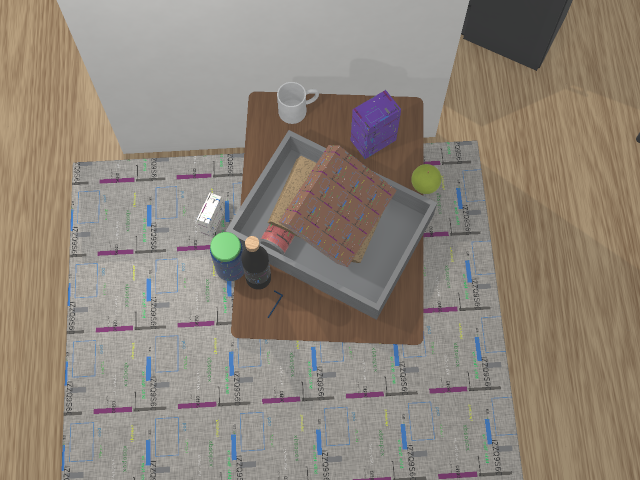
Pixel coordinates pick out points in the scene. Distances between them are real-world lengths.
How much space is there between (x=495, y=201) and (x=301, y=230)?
44.72 inches

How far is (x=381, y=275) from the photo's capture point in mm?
2221

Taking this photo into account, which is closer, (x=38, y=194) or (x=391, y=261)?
(x=391, y=261)

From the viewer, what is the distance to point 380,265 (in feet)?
7.318

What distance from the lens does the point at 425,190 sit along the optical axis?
7.402ft

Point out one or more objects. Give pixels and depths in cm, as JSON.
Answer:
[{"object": "jar", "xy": [227, 256], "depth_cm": 208.7}, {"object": "box", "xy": [375, 124], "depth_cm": 218.9}]

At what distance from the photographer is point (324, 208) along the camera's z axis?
2092 millimetres

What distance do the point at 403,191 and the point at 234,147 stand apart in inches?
40.02

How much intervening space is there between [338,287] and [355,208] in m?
0.183

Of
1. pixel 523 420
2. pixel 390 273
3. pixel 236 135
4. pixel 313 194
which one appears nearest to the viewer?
pixel 313 194

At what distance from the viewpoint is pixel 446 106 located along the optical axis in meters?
3.156

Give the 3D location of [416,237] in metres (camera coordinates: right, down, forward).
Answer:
(0.223, -0.006, 2.179)

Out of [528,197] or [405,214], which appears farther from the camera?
[528,197]

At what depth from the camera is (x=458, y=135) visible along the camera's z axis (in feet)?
10.226

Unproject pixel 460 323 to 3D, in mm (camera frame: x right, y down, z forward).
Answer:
(326, 194, 2184)

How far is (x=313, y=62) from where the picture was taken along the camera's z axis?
103.93 inches

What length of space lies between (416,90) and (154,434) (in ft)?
4.326

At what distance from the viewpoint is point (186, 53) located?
255.8 cm
